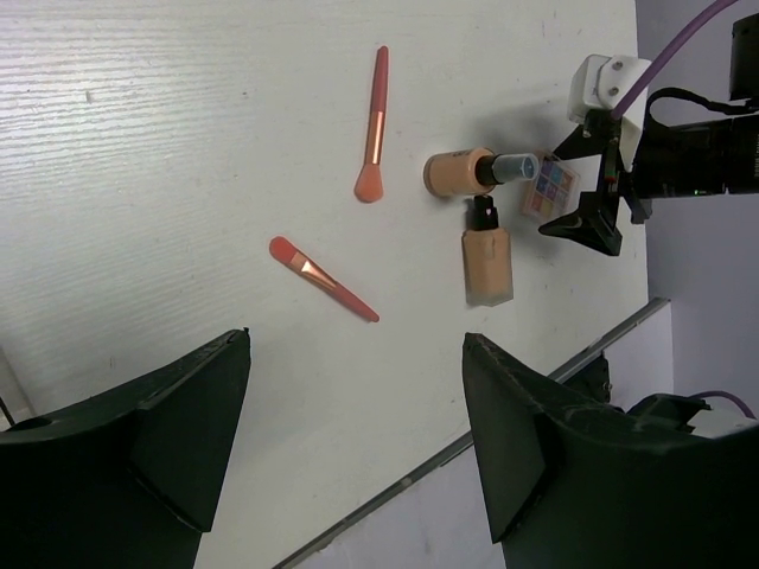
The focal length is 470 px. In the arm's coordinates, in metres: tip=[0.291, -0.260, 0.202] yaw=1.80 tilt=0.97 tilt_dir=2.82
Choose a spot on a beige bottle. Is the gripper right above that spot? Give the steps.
Beige bottle: at (459, 172)
Where the gripper would land: (188, 291)
Error right in the picture ≈ 0.195 m
Error up in the picture ≈ 0.086 m
Picture right, in the arm's axes = (cos(yaw), sin(yaw)) = (cos(1.80), sin(1.80)) = (-0.227, 0.974)
Picture up, in the arm's axes = (-sin(yaw), cos(yaw)) = (-0.974, -0.227)
Move = error right * picture right + error up * picture up = 0.195 * (-0.227, 0.974) + 0.086 * (-0.974, -0.227) = (-0.128, 0.170) m
New position = tip + move = (0.291, -0.260) + (-0.128, 0.170) = (0.163, -0.090) m
Length of the move = sqrt((-0.128)^2 + 0.170^2) = 0.213 m
Lined up (within 0.02 m)? 0.213 >= 0.02, so no
